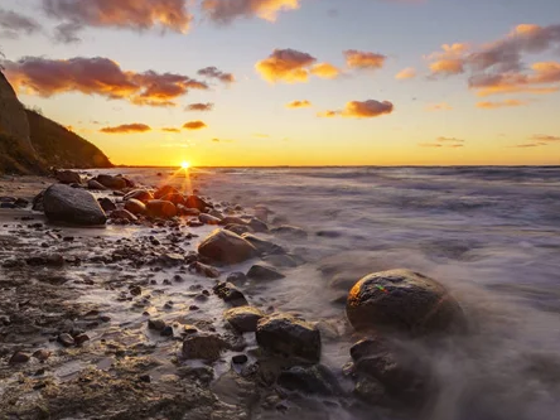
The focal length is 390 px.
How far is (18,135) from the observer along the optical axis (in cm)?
2205

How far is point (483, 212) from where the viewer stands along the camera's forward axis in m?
13.1

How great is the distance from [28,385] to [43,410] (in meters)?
0.31

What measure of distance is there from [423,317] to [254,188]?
74.1 feet

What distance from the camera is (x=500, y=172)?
37.3 m

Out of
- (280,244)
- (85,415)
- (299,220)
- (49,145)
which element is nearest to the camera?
(85,415)

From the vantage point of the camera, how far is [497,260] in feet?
21.4

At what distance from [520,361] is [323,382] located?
5.86 feet

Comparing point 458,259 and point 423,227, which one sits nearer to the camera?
point 458,259

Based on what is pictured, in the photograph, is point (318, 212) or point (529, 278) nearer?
point (529, 278)

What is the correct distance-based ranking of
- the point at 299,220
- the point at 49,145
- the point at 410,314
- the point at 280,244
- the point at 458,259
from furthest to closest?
the point at 49,145 > the point at 299,220 > the point at 280,244 > the point at 458,259 > the point at 410,314

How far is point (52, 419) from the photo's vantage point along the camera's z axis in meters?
2.12

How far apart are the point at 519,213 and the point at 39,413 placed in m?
14.0

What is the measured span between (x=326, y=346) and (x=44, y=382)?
2184 mm

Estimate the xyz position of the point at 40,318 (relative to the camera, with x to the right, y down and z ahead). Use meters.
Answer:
(-2.06, 0.94, 3.33)

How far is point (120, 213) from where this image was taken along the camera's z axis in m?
9.29

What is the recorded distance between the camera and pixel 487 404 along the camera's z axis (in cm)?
278

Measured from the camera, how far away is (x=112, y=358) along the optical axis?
2837mm

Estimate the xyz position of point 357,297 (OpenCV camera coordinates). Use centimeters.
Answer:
(80, 90, 393)

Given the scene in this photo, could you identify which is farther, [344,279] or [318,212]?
[318,212]

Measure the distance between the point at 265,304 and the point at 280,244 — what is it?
11.6 feet

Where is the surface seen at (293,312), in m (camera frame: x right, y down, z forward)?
(0.15, 1.16, 4.33)

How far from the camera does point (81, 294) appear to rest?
13.3ft
